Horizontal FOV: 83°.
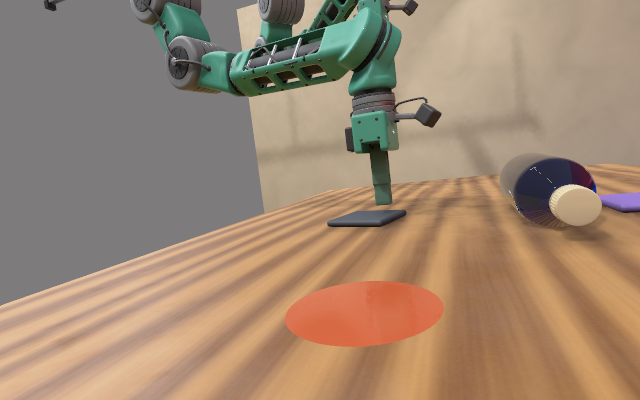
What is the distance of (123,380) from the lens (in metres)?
0.181

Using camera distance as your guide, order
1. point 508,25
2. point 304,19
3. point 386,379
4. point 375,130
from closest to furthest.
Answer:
1. point 386,379
2. point 375,130
3. point 508,25
4. point 304,19

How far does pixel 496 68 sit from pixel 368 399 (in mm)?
3129

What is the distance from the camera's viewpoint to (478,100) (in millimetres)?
2836

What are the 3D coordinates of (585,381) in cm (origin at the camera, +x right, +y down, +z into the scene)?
(10.1, 6.9, 13.9)

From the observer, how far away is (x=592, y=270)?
249 mm

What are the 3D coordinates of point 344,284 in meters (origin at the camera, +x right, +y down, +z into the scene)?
(0.019, 0.065, 0.282)

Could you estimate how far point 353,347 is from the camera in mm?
185

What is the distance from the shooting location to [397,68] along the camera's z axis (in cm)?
300.1

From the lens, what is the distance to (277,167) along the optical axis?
347.5 centimetres

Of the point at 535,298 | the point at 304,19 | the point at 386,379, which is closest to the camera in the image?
the point at 386,379

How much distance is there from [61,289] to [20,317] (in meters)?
0.076

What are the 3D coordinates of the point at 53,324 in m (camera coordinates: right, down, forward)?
(-0.199, 0.093, 0.272)

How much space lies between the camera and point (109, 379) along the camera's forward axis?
183mm

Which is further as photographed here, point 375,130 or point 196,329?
point 375,130

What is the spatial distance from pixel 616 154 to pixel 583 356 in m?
3.177

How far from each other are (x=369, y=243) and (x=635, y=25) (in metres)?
3.172

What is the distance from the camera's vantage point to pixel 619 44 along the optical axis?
2.506 meters

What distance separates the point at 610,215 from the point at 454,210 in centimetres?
19.3

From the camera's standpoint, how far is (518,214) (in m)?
0.468

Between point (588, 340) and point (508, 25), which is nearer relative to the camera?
point (588, 340)

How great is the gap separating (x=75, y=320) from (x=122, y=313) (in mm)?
34

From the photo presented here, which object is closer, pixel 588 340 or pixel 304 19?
pixel 588 340
